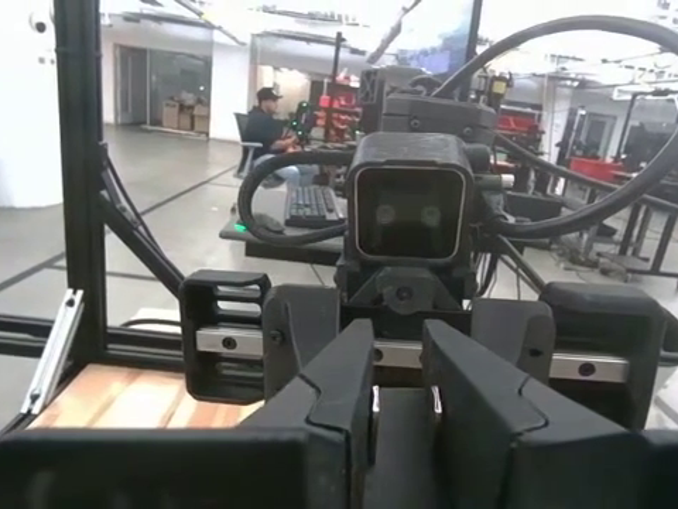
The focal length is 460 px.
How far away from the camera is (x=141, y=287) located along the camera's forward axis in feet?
9.27

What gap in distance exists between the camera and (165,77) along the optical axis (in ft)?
17.84

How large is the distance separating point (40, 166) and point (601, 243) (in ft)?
18.15

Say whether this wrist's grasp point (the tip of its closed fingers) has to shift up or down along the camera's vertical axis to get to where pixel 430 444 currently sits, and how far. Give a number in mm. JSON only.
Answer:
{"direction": "down", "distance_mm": 19}

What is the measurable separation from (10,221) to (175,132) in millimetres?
2250

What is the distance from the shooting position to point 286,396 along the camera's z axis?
68mm

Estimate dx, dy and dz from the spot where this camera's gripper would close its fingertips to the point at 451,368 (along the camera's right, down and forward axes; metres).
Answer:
(0.006, 0.002, -0.025)

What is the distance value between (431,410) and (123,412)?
55.0 cm

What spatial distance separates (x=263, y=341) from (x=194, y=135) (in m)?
5.93

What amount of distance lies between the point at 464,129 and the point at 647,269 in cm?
521.0

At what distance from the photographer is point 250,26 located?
4982 millimetres

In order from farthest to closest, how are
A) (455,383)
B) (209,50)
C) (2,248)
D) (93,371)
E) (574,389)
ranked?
(209,50) → (2,248) → (93,371) → (574,389) → (455,383)

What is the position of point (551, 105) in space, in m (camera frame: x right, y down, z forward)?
(2.217, -1.552, 4.705)

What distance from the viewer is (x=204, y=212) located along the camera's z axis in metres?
4.38

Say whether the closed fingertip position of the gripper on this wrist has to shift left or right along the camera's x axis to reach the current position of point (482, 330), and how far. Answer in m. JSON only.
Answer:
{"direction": "right", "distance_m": 0.038}

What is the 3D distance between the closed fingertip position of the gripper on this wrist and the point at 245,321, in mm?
97

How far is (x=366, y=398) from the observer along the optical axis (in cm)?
7.9

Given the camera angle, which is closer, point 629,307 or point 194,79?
point 629,307

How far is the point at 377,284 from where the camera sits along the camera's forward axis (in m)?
0.19

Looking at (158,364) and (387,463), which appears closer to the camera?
(387,463)

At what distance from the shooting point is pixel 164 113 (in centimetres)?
556.1

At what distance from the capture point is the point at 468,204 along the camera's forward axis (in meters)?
0.18

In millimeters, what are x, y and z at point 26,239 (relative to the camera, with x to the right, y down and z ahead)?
(-2403, -113, 3599)

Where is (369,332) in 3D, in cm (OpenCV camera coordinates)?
(0.6, 1.6, 9.6)

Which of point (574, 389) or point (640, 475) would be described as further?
point (574, 389)

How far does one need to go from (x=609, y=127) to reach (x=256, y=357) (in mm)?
5492

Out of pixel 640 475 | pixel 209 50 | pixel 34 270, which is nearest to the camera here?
pixel 640 475
